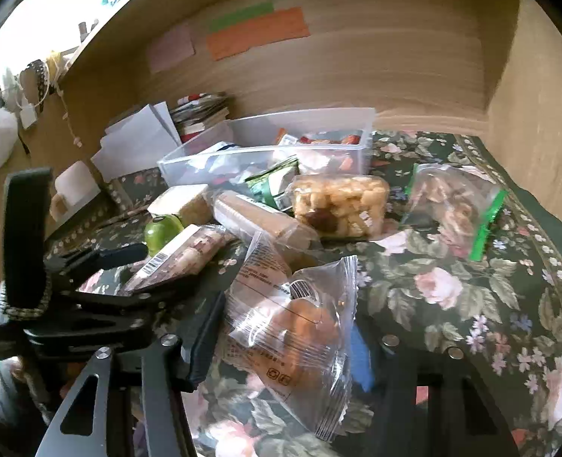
Is point x=153, y=399 or is the floral cloth-covered bench at x=454, y=290 the farther one from the camera?
Answer: floral cloth-covered bench at x=454, y=290
Is point x=368, y=297 nearer to the point the photo was taken from than point x=462, y=332? Write 1 for yes and 0 for no.
Answer: 0
Along the viewing direction, how far away is point x=151, y=313? Answer in cm. Number only.
Answer: 11.5
nearer the camera? point x=410, y=93 or point x=313, y=167
Answer: point x=313, y=167
